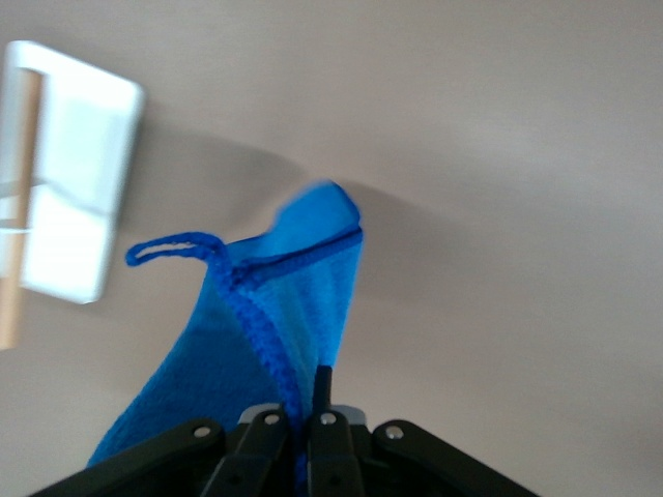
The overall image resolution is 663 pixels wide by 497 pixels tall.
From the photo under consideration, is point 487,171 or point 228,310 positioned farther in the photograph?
point 487,171

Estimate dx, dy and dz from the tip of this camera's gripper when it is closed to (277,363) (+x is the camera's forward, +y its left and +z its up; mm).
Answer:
(5, 14, 15)

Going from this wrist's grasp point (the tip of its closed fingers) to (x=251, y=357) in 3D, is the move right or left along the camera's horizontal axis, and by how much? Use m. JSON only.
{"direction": "left", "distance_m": 0.046}

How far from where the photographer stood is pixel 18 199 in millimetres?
298

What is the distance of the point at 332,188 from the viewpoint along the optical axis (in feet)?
1.349

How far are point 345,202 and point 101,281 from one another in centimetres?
28.0

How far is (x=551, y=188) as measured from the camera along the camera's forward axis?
42.8cm

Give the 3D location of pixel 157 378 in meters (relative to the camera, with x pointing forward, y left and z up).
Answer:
(0.235, 0.104, -0.074)

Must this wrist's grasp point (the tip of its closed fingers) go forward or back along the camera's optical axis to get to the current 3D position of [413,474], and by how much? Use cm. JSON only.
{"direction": "back", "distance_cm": 6.6}

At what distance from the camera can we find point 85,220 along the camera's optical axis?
406mm

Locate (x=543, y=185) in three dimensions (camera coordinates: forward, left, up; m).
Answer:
(0.426, -0.223, 0.072)

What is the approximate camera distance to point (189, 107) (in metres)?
0.378

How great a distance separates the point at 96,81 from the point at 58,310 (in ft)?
0.832

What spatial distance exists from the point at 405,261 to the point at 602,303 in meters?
0.254

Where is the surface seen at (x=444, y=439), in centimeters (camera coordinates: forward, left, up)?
(54.7, -15.1, -25.6)

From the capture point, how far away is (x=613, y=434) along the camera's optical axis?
0.563 meters

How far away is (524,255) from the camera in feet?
1.490

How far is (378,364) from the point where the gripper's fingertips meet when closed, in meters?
0.347

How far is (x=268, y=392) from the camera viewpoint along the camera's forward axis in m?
0.239

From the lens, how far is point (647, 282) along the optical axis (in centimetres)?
47.7

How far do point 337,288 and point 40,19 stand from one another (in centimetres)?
35.4

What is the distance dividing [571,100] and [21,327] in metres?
0.638

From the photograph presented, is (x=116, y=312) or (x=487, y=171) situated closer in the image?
(x=487, y=171)

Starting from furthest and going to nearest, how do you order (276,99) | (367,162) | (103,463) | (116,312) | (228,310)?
(116,312)
(367,162)
(276,99)
(228,310)
(103,463)

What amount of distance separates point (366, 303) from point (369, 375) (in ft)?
0.334

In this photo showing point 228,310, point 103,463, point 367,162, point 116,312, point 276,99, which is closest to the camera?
point 103,463
